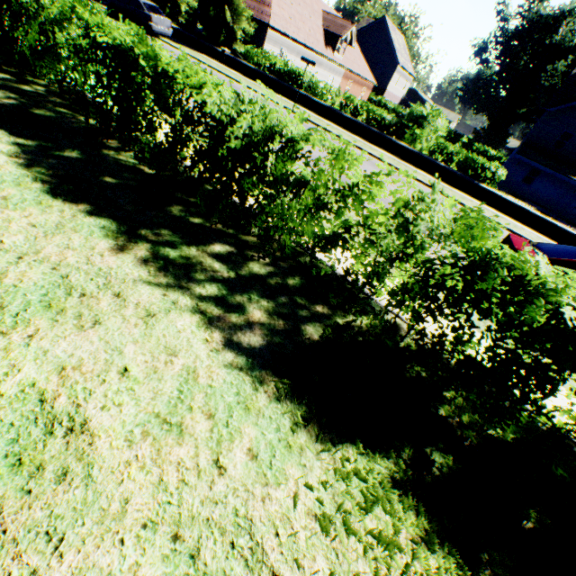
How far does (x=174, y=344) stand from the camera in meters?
2.73

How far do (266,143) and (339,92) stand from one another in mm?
18573

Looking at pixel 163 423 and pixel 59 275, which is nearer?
pixel 163 423

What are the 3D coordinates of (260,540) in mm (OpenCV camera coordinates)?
(-180, 1654, 1887)

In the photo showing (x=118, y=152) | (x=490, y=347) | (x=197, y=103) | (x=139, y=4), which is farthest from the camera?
(x=139, y=4)

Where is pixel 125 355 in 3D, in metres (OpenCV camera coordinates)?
(-1.40, 0.58, 2.49)

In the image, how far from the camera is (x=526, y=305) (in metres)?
2.45

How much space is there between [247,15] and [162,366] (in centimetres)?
2846

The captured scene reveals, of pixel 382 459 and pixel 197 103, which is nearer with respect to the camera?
pixel 382 459

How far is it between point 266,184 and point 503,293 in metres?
2.80

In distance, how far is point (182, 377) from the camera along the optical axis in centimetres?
252

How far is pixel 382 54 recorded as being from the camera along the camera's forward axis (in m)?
44.6

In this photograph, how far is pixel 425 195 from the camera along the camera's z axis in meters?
2.77

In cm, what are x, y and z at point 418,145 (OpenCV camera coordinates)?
(804, -882, 1781)

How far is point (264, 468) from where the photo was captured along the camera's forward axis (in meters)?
2.21

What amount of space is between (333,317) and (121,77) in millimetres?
4904

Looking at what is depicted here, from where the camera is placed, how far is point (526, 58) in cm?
5541

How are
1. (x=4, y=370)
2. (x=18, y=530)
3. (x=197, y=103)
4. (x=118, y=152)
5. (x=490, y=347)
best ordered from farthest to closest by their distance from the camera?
(x=118, y=152) → (x=197, y=103) → (x=490, y=347) → (x=4, y=370) → (x=18, y=530)

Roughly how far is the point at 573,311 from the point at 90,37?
23.8 ft

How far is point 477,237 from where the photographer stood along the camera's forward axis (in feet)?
8.56

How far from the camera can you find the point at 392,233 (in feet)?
9.91

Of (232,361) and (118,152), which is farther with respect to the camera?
(118,152)

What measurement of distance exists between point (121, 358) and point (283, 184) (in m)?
2.58
